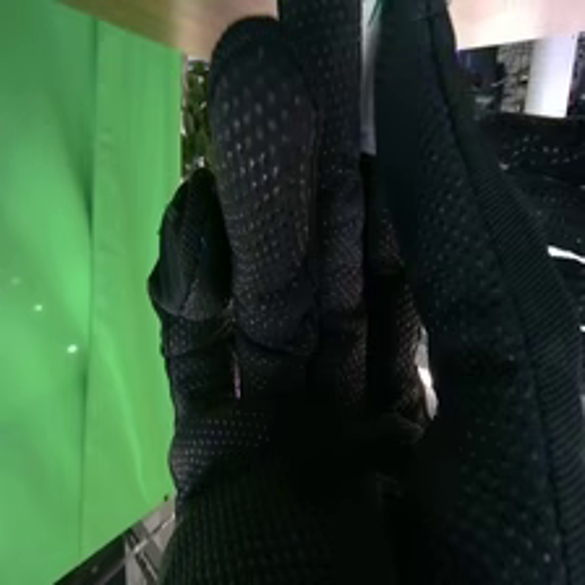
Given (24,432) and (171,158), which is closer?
(24,432)

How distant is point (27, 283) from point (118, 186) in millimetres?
334

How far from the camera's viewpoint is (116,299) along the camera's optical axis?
1.15 m

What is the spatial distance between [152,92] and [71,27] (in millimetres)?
276

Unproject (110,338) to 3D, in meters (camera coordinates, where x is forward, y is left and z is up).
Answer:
(1.148, 0.724, -0.105)

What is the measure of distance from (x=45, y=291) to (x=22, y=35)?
448mm

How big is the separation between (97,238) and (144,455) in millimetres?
568

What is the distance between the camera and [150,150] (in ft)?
3.95

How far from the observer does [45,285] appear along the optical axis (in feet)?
3.23

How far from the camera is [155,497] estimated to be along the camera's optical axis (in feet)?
4.47

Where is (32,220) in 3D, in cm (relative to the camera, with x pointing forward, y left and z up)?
(94.5, 85.0, 12.7)

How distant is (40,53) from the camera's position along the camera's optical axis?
0.93m

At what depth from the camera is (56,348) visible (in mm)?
1021

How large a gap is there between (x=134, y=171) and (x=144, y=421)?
1.980 feet

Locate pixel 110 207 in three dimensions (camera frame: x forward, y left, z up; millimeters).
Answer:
(1107, 698, 176)

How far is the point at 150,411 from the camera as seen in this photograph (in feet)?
4.26

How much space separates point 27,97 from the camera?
91.2cm

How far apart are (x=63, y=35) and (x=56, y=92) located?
11.1 centimetres

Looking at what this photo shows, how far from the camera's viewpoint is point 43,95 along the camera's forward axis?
94.0 centimetres

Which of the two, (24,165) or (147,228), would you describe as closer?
(24,165)
